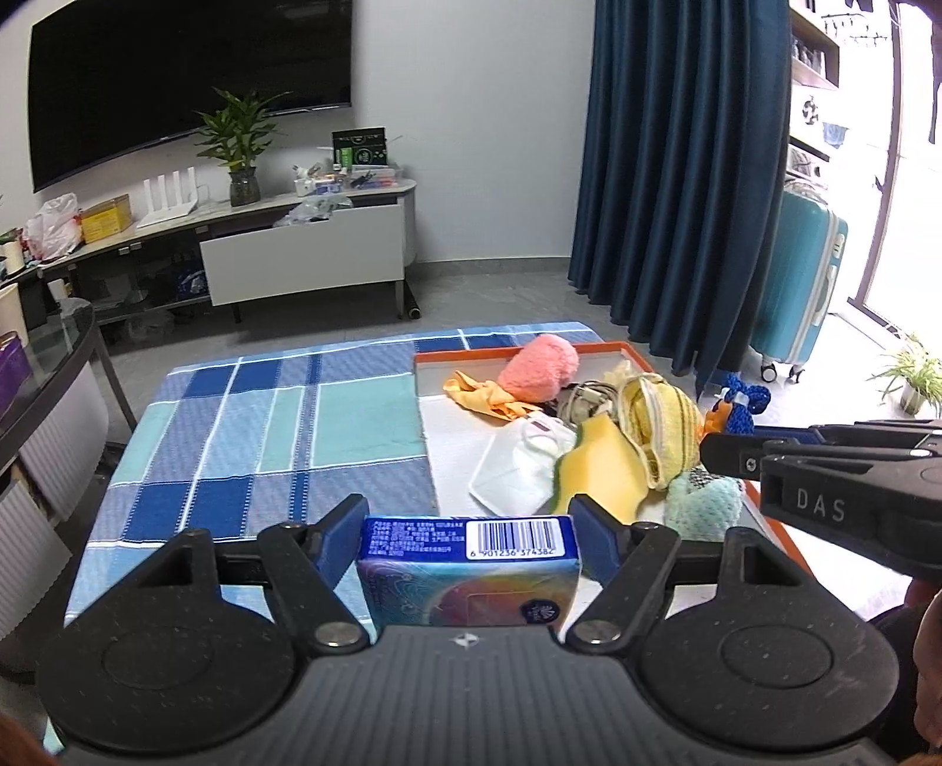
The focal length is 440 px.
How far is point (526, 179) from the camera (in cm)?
162.1
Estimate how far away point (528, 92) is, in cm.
139.4
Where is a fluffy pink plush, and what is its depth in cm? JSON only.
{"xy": [544, 365], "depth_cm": 39.6}
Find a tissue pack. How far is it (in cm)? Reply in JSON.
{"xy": [427, 570], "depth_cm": 12.1}
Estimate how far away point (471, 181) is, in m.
1.582
